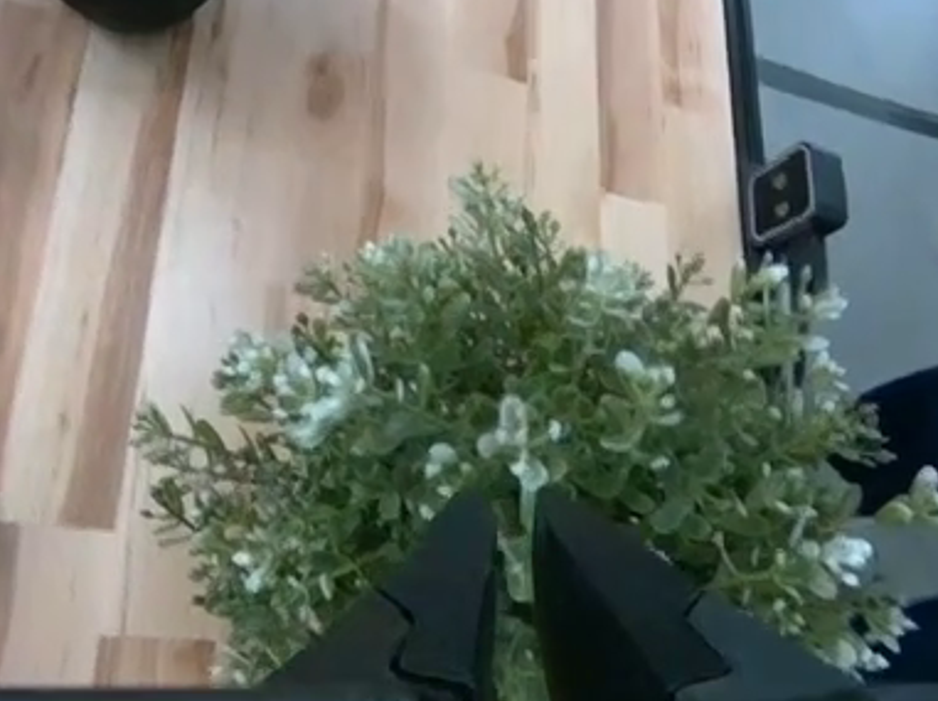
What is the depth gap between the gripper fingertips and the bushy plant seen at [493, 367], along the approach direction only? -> 7.9 cm.
